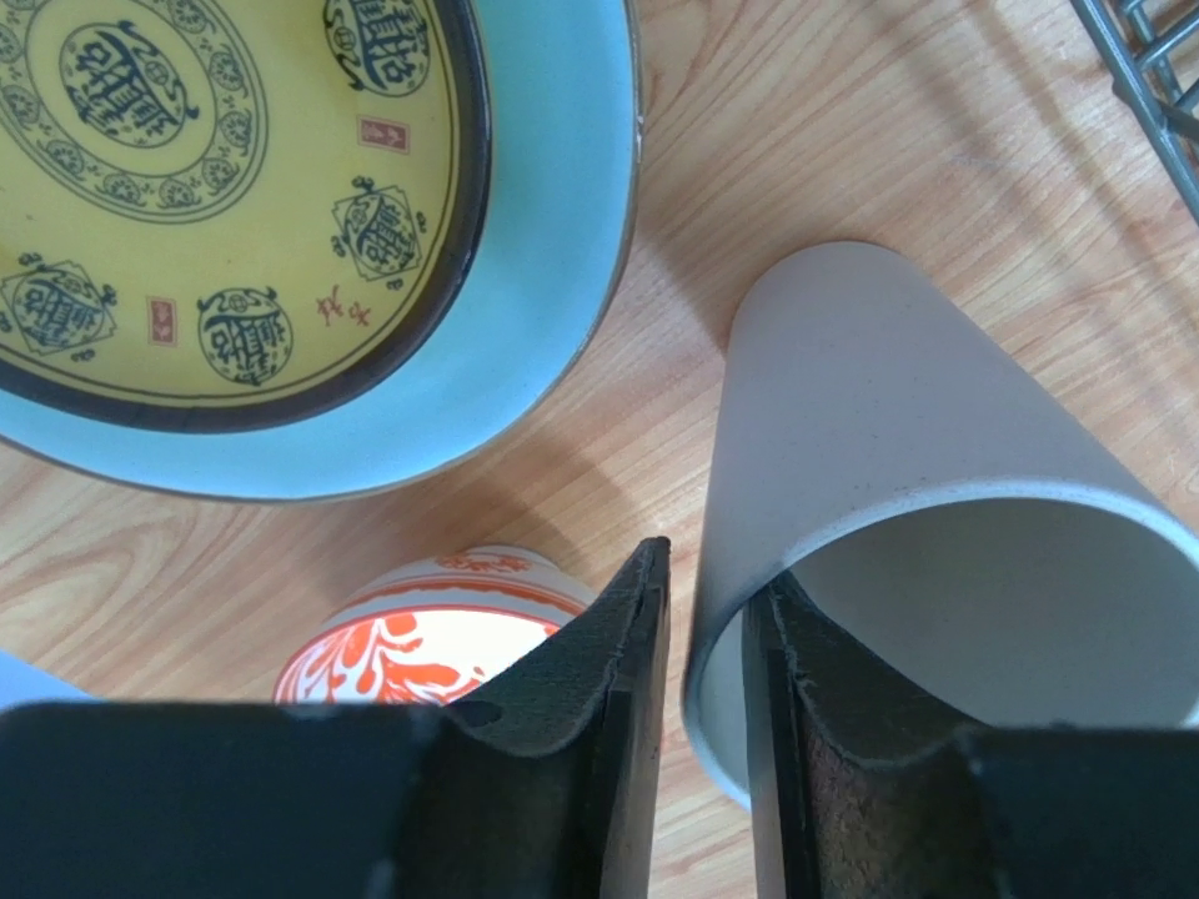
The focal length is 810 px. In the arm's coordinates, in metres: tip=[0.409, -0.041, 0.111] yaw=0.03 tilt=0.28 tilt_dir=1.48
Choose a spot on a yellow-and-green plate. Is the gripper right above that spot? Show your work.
Yellow-and-green plate: at (182, 206)
Going straight down, the gripper lands at: (699, 327)
Offset right in the picture ≈ -0.114 m
Offset up in the picture ≈ 0.045 m
Picture right, in the arm's axes = (cos(yaw), sin(yaw)) = (cos(0.03), sin(0.03)) = (1.000, 0.030)
Picture up, in the arm's axes = (-sin(yaw), cos(yaw)) = (-0.030, 1.000)
Move = offset right × picture right + offset up × picture up = -0.114 × (1.000, 0.030) + 0.045 × (-0.030, 1.000) = (-0.115, 0.042) m
New position = tip + move = (0.409, -0.041) + (-0.115, 0.042) = (0.294, 0.001) m
Length of the move = √((-0.115)² + 0.042²) = 0.122 m
Lined up (within 0.02 m)? 0.122 ≥ 0.02, so no
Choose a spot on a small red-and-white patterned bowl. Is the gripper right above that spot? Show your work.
Small red-and-white patterned bowl: at (436, 628)
Going straight down, the gripper lands at: (699, 327)
Offset right in the picture ≈ -0.071 m
Offset up in the picture ≈ -0.059 m
Picture right, in the arm's axes = (cos(yaw), sin(yaw)) = (cos(0.03), sin(0.03)) = (1.000, 0.030)
Picture up, in the arm's axes = (-sin(yaw), cos(yaw)) = (-0.030, 1.000)
Move = offset right × picture right + offset up × picture up = -0.071 × (1.000, 0.030) + (-0.059) × (-0.030, 1.000) = (-0.069, -0.061) m
New position = tip + move = (0.409, -0.041) + (-0.069, -0.061) = (0.340, -0.102) m
Length of the move = √((-0.069)² + (-0.061)²) = 0.092 m
Lined up (within 0.02 m)? 0.092 ≥ 0.02, so no
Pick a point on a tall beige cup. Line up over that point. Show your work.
Tall beige cup: at (913, 451)
Going straight down, the gripper lands at: (699, 327)
Offset right in the picture ≈ 0.031 m
Offset up in the picture ≈ 0.029 m (measured parallel to the ground, though from here the point appears below the landing spot)
Picture right, in the arm's axes = (cos(yaw), sin(yaw)) = (cos(0.03), sin(0.03)) = (1.000, 0.030)
Picture up, in the arm's axes = (-sin(yaw), cos(yaw)) = (-0.030, 1.000)
Move = offset right × picture right + offset up × picture up = 0.031 × (1.000, 0.030) + 0.029 × (-0.030, 1.000) = (0.030, 0.030) m
New position = tip + move = (0.409, -0.041) + (0.030, 0.030) = (0.439, -0.011) m
Length of the move = √(0.030² + 0.030²) = 0.042 m
Lined up before the move (within 0.02 m)? 0.042 ≥ 0.02, so no
